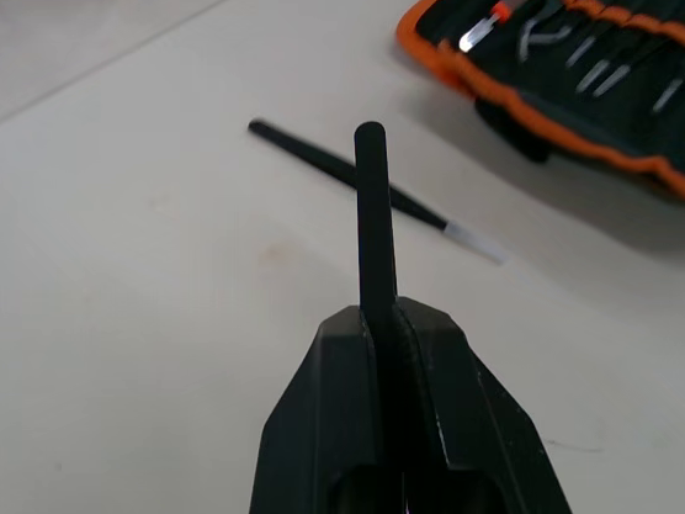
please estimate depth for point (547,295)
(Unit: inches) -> 7 inches
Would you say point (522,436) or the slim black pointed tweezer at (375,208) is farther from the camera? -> the slim black pointed tweezer at (375,208)
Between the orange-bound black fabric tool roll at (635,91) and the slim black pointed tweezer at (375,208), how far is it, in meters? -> 0.20 meters
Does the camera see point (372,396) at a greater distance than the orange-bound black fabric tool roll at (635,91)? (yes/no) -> no
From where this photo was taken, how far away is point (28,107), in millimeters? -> 267 millimeters
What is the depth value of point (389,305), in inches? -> 4 inches
